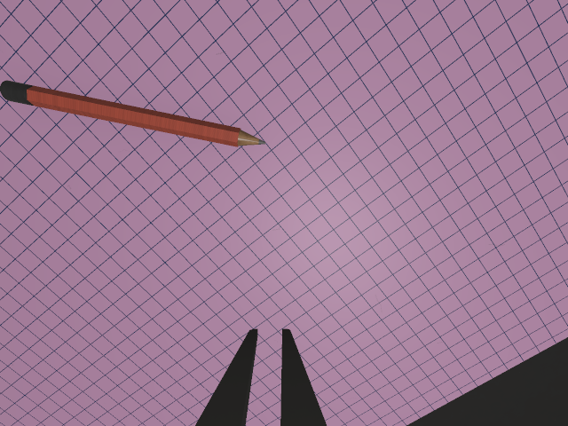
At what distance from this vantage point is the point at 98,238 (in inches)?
6.38

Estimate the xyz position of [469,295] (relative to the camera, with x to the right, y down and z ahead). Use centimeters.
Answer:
(11.7, 5.2, 17.2)

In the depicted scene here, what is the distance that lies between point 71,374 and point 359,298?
20.3cm

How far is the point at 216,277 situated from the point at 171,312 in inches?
1.56

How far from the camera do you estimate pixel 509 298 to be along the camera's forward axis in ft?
0.566

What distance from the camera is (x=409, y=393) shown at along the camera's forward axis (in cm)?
19.3

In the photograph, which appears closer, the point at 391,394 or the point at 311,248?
the point at 311,248

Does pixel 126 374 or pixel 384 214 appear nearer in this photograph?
pixel 384 214

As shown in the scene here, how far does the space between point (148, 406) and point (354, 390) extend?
0.147 metres

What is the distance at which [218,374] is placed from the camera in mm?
189

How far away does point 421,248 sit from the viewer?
0.164 meters

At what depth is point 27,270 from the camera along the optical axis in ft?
0.550

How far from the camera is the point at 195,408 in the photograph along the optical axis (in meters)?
0.196

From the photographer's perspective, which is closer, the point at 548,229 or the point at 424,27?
the point at 424,27

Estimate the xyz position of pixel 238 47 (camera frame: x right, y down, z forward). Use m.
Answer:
(-0.023, -0.082, 0.135)

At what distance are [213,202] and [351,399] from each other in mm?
169

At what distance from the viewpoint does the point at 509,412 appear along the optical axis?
114.0 cm

